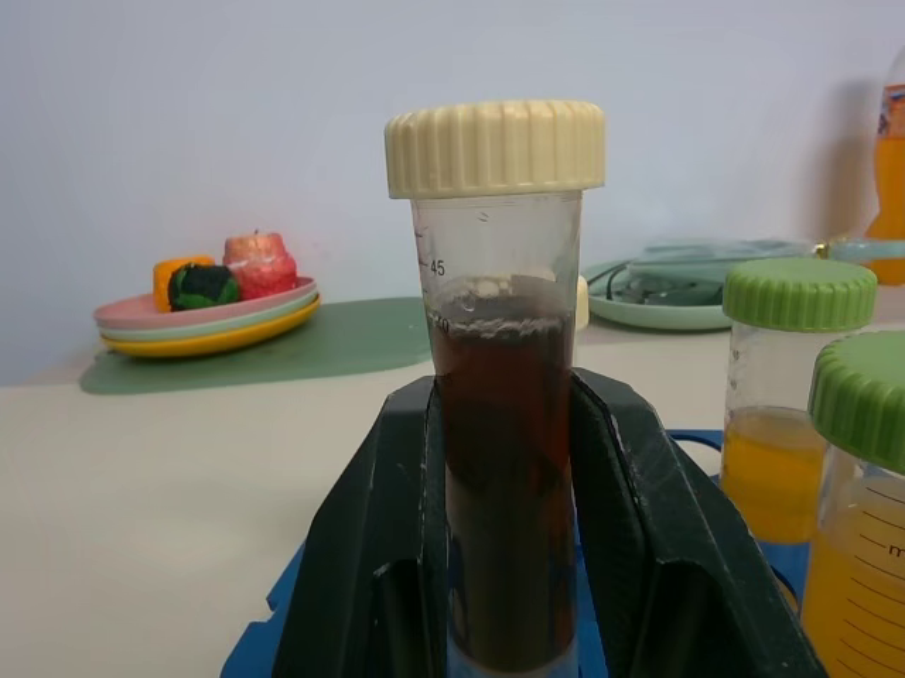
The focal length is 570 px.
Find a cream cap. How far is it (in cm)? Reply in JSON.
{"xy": [501, 147], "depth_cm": 7.4}
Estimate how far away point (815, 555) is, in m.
0.112
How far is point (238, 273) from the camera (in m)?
0.559
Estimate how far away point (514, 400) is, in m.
0.087
